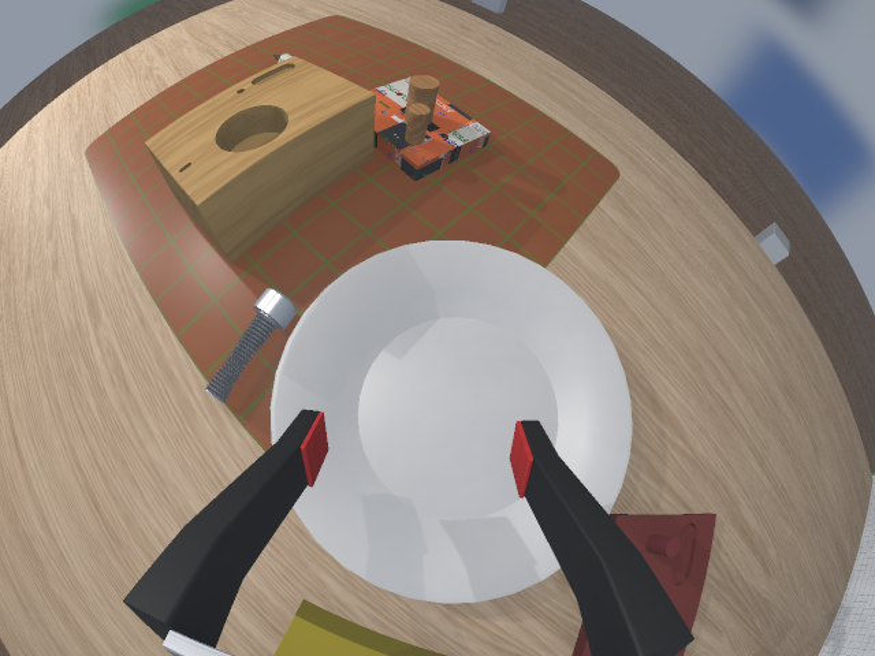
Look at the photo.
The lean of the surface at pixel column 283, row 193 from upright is 0°.
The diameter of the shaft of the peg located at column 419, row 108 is 1.7 centimetres.
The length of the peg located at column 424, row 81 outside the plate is 4.0 centimetres.
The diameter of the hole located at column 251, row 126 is 5.2 centimetres.
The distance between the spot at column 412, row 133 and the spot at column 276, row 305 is 17.0 centimetres.
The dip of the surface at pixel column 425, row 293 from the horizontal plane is 23°.
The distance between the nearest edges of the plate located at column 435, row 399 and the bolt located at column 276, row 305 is 1.2 centimetres.
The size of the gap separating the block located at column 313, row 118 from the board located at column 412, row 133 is 1.0 centimetres.
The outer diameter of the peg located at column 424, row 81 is 2.5 centimetres.
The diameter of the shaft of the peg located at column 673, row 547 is 1.4 centimetres.
